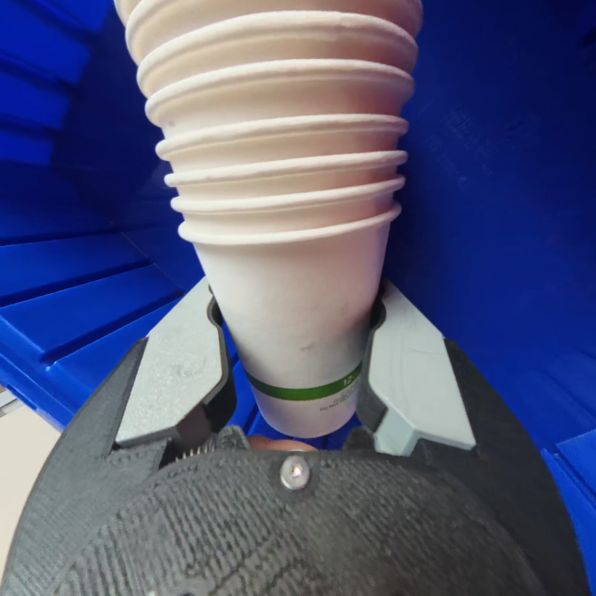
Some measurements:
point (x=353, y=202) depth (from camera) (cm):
7.0
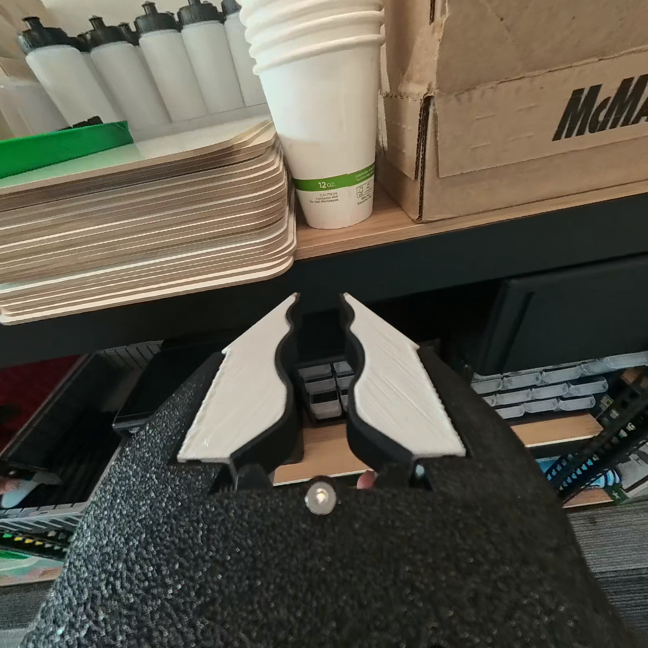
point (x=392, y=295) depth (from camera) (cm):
24.9
